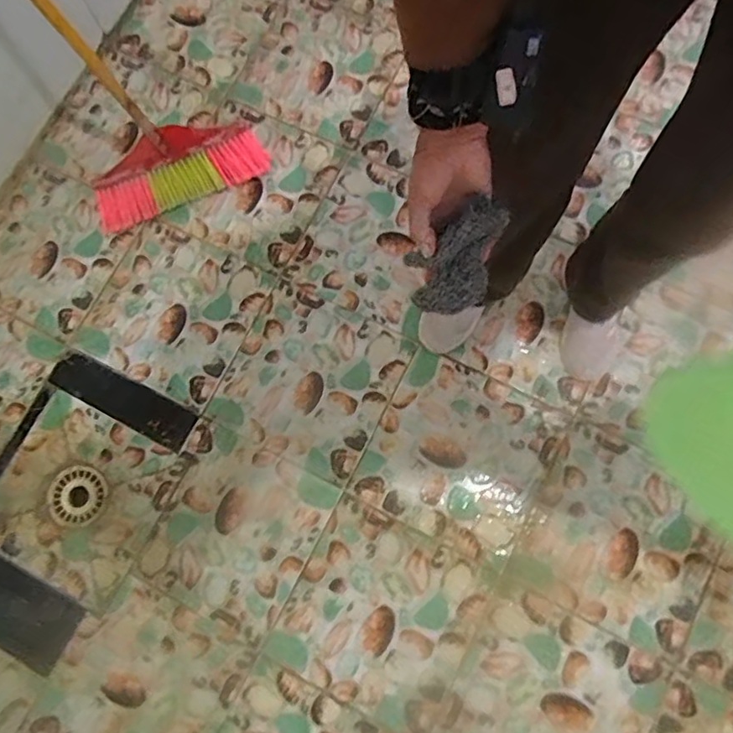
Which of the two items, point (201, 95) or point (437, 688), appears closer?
point (437, 688)

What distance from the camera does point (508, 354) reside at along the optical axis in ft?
3.39

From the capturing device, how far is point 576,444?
3.265 feet

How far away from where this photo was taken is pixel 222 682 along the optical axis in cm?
92.0

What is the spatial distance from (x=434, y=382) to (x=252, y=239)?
0.45 metres

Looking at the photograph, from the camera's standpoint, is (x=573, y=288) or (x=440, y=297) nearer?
(x=440, y=297)

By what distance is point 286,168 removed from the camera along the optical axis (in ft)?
3.81

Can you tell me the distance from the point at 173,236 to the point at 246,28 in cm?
50.3

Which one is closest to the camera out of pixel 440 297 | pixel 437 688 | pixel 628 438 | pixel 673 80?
pixel 440 297

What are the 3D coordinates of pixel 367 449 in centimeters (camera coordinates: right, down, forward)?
(0.2, 14.9, 101.1)

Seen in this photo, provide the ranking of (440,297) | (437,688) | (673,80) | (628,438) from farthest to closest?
(673,80)
(628,438)
(437,688)
(440,297)

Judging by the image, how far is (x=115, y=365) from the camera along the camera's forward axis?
1.06m

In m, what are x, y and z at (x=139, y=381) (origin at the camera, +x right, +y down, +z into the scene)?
(-0.422, 0.028, 1.053)

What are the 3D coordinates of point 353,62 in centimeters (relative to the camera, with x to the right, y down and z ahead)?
(-2.8, -63.2, 121.1)

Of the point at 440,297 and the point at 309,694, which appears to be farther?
the point at 309,694

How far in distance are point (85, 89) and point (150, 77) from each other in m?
0.14

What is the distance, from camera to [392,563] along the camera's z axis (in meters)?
0.96

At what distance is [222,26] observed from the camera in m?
1.25

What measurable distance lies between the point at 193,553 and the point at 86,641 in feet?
0.73

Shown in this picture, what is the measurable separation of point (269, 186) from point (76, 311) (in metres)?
0.44

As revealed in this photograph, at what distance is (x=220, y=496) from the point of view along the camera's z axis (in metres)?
0.99

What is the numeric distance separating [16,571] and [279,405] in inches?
21.13

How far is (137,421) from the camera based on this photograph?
1045 mm
